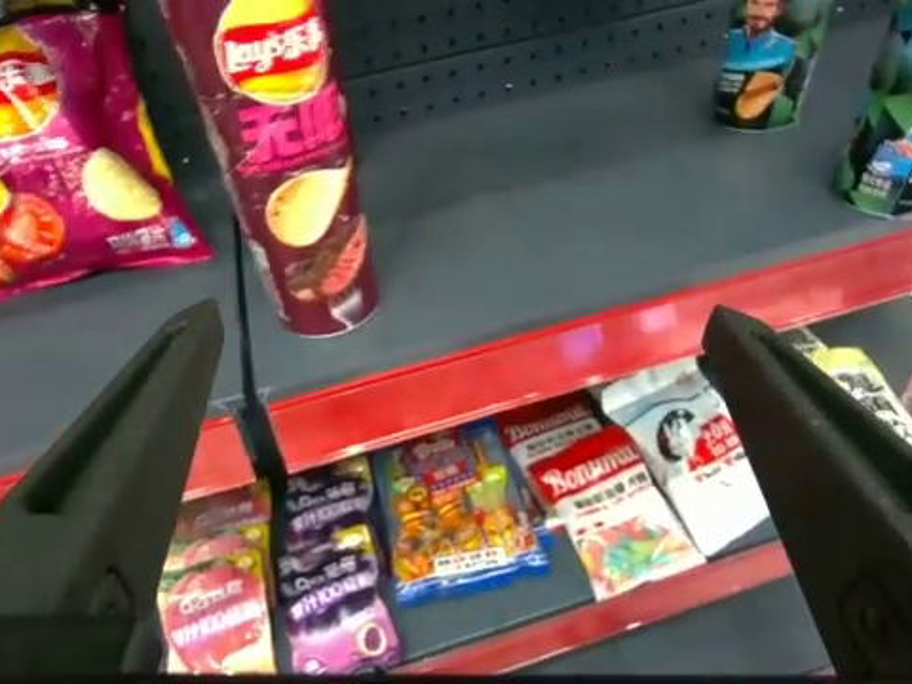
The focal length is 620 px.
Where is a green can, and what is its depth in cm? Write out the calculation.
Location: (778, 27)
Edge pixels: (726, 50), (809, 71)
Size in pixels = sqrt((809 - 726)^2 + (71 - 50)^2) = 86 px
Physical size: about 5.9 cm
Distance from the camera = focal length * physical size / size in pixels = 620 * 5.9 / 86 = 42.5 cm
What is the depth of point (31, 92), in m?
0.392
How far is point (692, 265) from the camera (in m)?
0.356
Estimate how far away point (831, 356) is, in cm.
79.8
